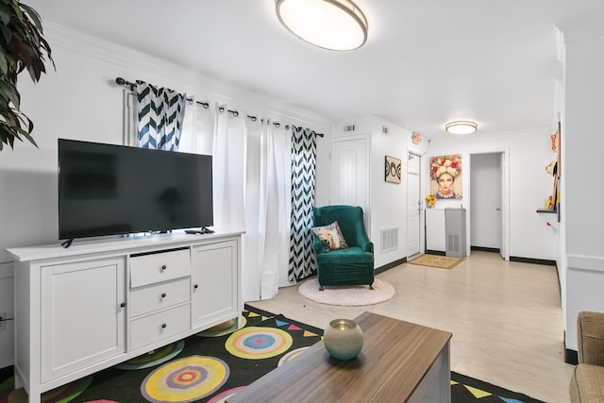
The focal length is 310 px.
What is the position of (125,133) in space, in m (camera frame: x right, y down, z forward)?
(-1.45, -0.56, 2.52)

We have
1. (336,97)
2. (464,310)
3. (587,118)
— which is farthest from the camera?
(336,97)

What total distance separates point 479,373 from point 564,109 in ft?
6.27

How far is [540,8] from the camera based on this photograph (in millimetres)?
1954

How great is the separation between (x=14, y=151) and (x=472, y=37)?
10.9ft

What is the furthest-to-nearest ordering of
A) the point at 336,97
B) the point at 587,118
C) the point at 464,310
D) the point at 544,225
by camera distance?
1. the point at 544,225
2. the point at 336,97
3. the point at 464,310
4. the point at 587,118

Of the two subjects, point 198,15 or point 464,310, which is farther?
point 464,310

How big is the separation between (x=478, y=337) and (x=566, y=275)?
835 millimetres

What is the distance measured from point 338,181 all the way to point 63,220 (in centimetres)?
354

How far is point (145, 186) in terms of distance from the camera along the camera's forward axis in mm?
2295

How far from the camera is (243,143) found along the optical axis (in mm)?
3404

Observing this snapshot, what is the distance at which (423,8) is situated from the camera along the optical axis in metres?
1.95

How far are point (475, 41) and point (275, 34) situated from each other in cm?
154

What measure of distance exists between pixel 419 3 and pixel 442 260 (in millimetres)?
4652

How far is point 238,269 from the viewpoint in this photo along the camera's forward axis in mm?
2729

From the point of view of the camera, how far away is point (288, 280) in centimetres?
404

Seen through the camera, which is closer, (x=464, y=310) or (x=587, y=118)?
(x=587, y=118)

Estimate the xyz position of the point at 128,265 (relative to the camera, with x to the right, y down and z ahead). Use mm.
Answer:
(-1137, 421, 2008)

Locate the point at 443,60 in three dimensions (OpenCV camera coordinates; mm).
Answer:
(1251, -1247, 2713)

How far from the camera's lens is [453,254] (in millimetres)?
5891

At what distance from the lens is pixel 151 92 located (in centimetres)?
261

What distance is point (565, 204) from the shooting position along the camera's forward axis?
7.06 ft

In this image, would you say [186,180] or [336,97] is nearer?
[186,180]
